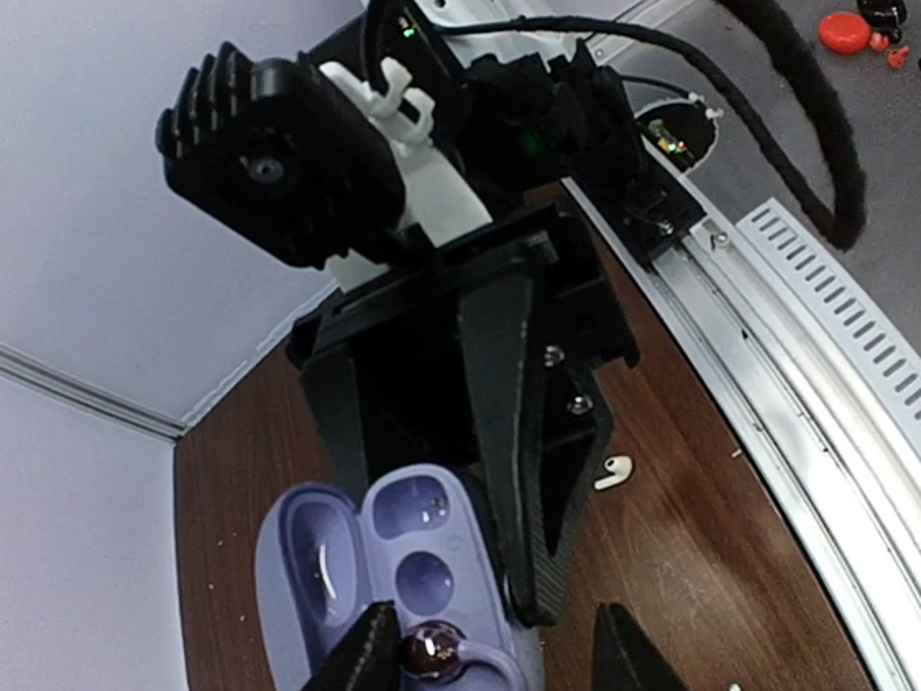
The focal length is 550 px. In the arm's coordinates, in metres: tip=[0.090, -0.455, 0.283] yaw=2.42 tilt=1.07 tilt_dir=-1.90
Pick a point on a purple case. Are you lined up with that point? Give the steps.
Purple case: at (407, 549)
Spot straight below the gripper: (500, 630)
Gap right in the image ≈ -0.017 m
Gap up in the image ≈ 0.015 m
Image right, in the arm's axes = (cos(yaw), sin(yaw)) = (cos(2.42), sin(2.42)) = (-0.751, 0.661)
Image up, in the arm's axes = (-sin(yaw), cos(yaw)) = (-0.661, -0.751)
Move = gap right × image right + gap up × image up = -0.017 × (-0.751, 0.661) + 0.015 × (-0.661, -0.751) = (0.003, -0.023) m
Target = tip + move = (0.090, -0.455) + (0.003, -0.023) = (0.093, -0.478) m
Distance to move = √(0.003² + (-0.023)²) = 0.023 m
Lined up (within 0.02 m)? 0.023 ≥ 0.02, so no
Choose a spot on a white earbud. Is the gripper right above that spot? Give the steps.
White earbud: at (619, 465)
Spot straight below the gripper: (500, 630)
Gap right in the image ≈ -0.075 m (measured parallel to the ground, though from here the point appears right of the landing spot)
Gap up in the image ≈ 0.111 m
Image right, in the arm's axes = (cos(yaw), sin(yaw)) = (cos(2.42), sin(2.42)) = (-0.751, 0.661)
Image up, in the arm's axes = (-sin(yaw), cos(yaw)) = (-0.661, -0.751)
Move = gap right × image right + gap up × image up = -0.075 × (-0.751, 0.661) + 0.111 × (-0.661, -0.751) = (-0.017, -0.133) m
Target = tip + move = (0.090, -0.455) + (-0.017, -0.133) = (0.073, -0.588) m
Distance to move = √((-0.017)² + (-0.133)²) = 0.134 m
Lined up (within 0.02 m)? 0.134 ≥ 0.02, so no
